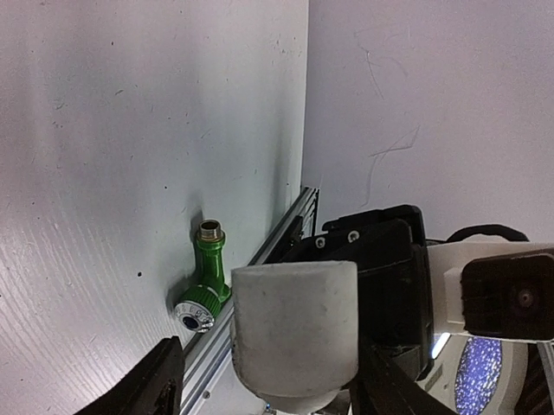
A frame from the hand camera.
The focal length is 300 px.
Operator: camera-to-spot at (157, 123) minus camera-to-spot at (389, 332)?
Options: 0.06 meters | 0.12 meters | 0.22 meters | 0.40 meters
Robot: 0.06 meters
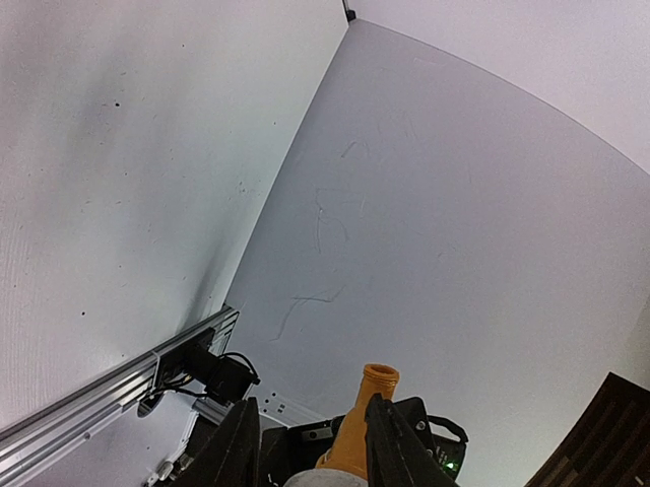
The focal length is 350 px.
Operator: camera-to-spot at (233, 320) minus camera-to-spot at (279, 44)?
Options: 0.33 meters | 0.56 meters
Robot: 0.33 meters
